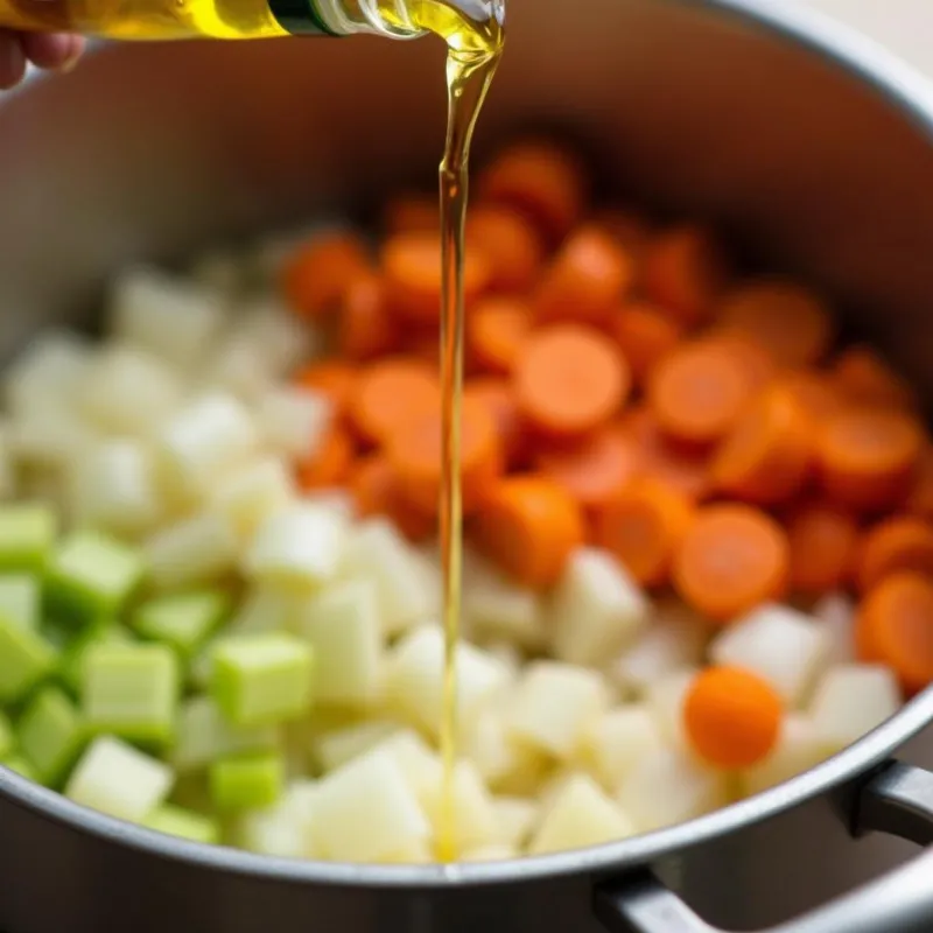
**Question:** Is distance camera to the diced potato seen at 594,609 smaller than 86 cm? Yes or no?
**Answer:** yes

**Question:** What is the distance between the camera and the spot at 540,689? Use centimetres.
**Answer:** 40.3 cm

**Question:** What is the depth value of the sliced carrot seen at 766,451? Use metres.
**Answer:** 0.425 m

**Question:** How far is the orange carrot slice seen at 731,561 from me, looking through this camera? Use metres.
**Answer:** 0.420 m

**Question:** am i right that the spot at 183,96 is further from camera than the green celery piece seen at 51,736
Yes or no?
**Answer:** yes

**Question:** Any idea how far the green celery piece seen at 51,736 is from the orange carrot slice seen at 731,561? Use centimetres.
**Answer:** 12.8 cm

